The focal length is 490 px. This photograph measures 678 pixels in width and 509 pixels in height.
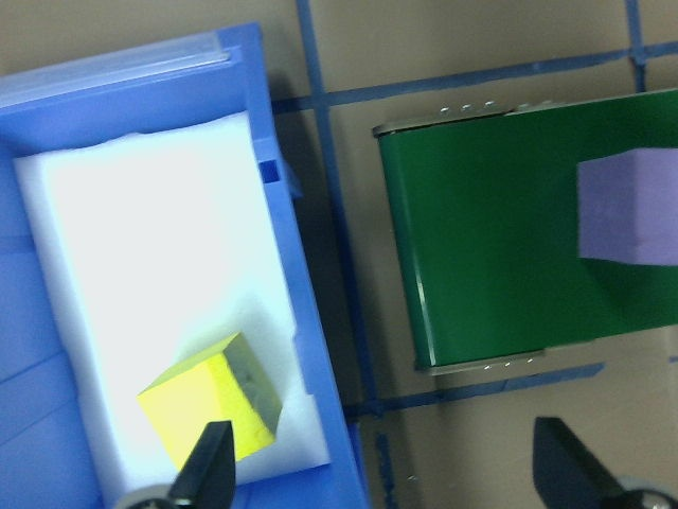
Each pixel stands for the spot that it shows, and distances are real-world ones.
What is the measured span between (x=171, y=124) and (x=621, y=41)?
1.121 feet

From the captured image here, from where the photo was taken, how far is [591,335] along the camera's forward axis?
1.020 feet

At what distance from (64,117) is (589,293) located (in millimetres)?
347

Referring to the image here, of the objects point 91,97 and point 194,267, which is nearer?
point 91,97

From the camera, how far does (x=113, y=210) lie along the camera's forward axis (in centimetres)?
33.7

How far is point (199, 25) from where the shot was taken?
0.369m

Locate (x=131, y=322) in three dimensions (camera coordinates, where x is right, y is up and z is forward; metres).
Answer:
(-0.147, -0.047, 0.341)

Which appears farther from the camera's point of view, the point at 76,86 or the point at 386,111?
the point at 386,111

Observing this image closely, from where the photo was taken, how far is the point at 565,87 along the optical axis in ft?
1.238

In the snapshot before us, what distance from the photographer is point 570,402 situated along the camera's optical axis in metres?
0.392

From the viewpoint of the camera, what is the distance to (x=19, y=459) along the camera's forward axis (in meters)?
0.282

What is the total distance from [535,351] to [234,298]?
203 mm

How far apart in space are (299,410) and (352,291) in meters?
0.097

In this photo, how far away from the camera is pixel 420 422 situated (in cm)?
39.1

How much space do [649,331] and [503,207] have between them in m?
0.189

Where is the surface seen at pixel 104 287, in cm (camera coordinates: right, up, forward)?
(-16.6, -2.3, 33.9)

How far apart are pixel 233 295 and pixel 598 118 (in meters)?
0.261

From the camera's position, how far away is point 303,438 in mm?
349

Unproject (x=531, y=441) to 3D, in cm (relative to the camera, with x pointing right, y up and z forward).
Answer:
(15.1, -15.0, 39.4)

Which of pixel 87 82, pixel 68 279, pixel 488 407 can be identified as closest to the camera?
pixel 87 82

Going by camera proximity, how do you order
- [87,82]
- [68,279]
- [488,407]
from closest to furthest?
[87,82], [68,279], [488,407]

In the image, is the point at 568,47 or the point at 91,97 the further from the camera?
the point at 568,47

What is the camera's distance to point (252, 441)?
0.961 ft
